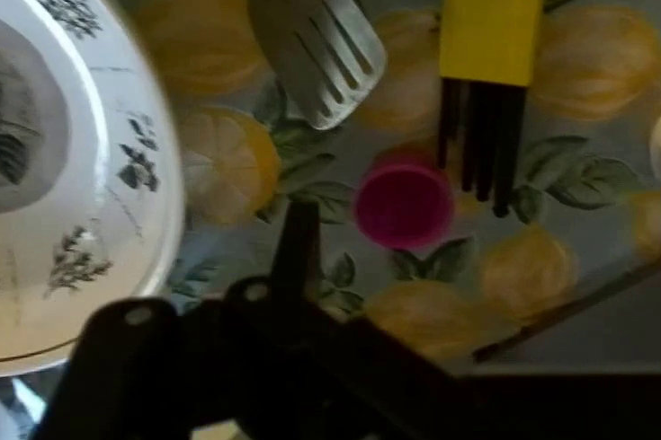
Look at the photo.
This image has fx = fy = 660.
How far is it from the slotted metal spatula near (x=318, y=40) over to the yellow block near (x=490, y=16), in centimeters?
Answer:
9.3 centimeters
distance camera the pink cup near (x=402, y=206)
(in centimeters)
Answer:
39.7 centimeters
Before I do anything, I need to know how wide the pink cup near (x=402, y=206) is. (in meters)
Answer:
0.057 meters
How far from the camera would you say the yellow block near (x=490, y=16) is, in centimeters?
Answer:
34.0 centimeters
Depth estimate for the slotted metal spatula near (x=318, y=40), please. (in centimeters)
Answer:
35.9 centimeters
